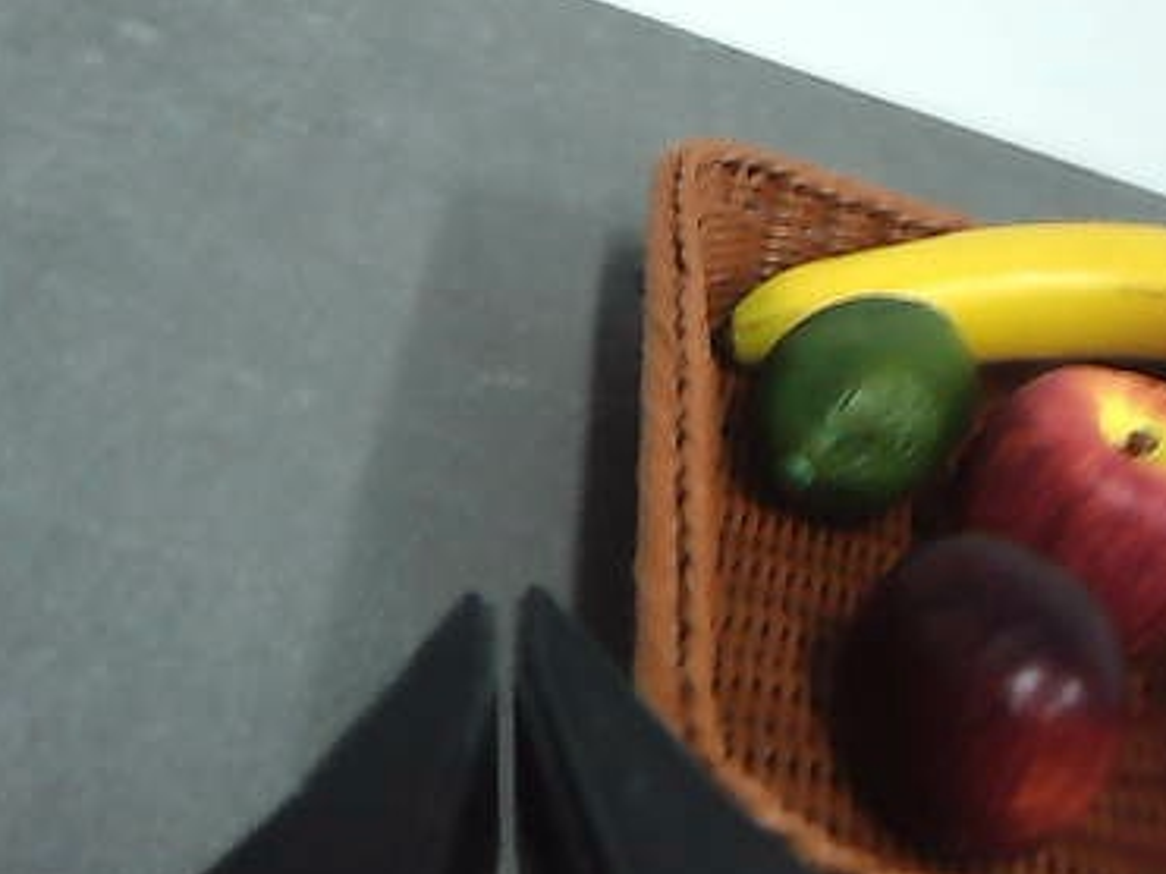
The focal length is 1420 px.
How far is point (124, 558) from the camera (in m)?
0.328
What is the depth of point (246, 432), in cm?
37.7
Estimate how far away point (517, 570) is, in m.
0.366
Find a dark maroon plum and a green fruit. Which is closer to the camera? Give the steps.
Dark maroon plum: at (991, 686), depth ~ 29.5 cm
Green fruit: at (869, 394), depth ~ 38.1 cm
Compare the depths: 29.5 < 38.1
Closer to the camera: dark maroon plum
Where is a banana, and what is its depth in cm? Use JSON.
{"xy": [1079, 293], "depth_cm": 44.0}
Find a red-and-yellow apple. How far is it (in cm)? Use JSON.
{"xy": [1114, 485], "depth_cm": 35.3}
